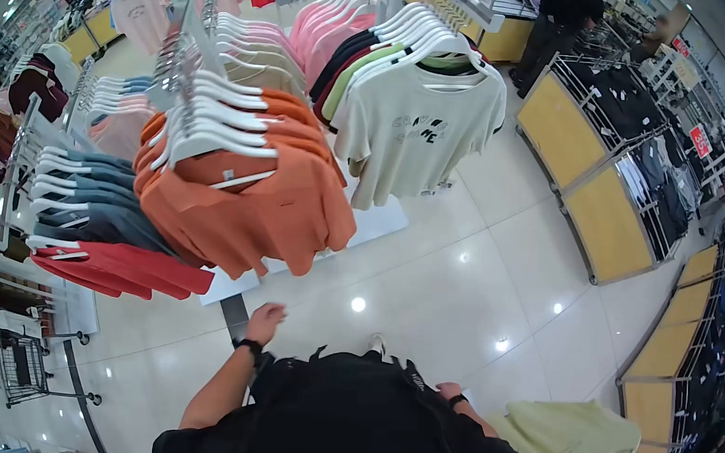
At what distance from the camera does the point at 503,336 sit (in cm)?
155.6

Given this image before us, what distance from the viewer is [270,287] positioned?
5.090 feet

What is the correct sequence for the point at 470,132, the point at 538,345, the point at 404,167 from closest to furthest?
the point at 470,132, the point at 404,167, the point at 538,345

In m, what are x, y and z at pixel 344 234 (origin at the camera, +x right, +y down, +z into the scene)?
(-0.051, 0.022, 0.819)

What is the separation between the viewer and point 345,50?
0.575m

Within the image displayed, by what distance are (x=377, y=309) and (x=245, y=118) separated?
5.024 ft

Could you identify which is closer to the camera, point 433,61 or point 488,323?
point 433,61

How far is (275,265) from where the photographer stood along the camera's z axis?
1548 millimetres

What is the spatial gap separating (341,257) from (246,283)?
0.575m

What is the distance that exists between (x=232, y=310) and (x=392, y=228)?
1065mm

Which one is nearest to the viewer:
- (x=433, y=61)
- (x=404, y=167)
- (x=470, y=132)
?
(x=433, y=61)

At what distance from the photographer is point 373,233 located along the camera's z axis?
164.0cm

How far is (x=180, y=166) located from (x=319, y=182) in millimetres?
253

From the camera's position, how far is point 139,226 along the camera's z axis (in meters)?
0.509

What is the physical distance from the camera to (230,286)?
1483 mm

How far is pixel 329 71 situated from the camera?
61.6 cm

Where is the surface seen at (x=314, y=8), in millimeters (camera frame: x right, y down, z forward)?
(-166, -796, 816)

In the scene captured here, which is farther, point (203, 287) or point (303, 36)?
point (303, 36)

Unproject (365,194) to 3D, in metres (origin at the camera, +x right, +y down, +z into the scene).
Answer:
(0.010, -0.101, 0.908)

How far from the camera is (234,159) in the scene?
0.439 meters

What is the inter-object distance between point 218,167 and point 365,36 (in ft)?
1.418

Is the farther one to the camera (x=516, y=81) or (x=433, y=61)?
(x=516, y=81)

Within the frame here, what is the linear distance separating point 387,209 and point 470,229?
587 mm
